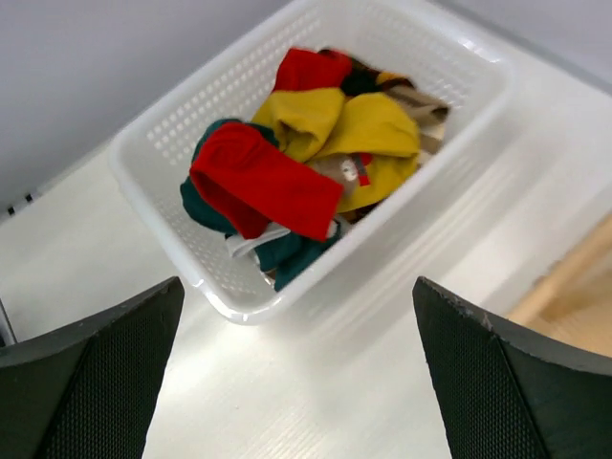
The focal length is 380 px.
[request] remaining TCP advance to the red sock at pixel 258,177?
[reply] About 16.2 centimeters.
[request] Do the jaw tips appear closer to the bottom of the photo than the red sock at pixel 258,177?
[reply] Yes.
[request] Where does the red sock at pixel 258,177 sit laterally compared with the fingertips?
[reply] 3.6 centimeters to the left.
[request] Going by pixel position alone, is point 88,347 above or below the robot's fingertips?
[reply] Below.
